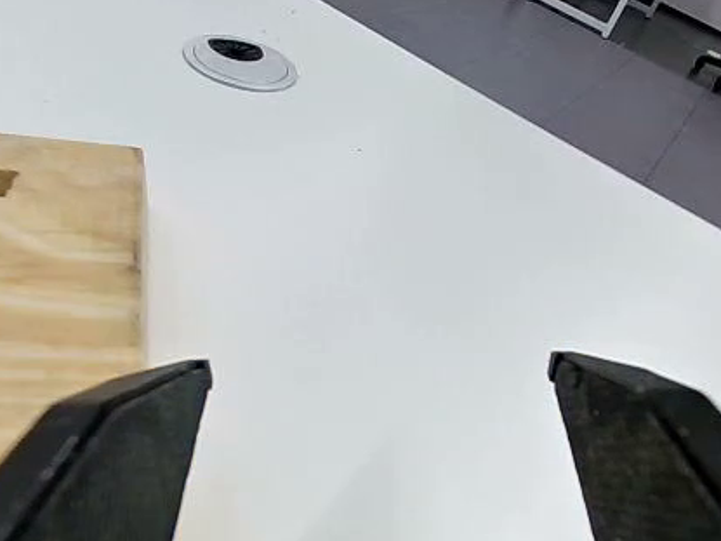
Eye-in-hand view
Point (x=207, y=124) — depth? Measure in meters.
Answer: 0.276 meters.
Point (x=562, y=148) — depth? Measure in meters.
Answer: 0.348 meters.
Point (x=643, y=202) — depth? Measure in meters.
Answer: 0.325 meters.
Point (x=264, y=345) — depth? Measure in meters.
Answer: 0.186 meters.
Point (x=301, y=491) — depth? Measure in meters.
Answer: 0.152 meters.
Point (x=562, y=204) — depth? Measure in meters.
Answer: 0.302 meters.
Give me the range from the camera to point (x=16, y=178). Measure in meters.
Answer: 0.177 meters.
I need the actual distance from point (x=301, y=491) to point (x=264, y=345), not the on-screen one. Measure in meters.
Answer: 0.054 meters.
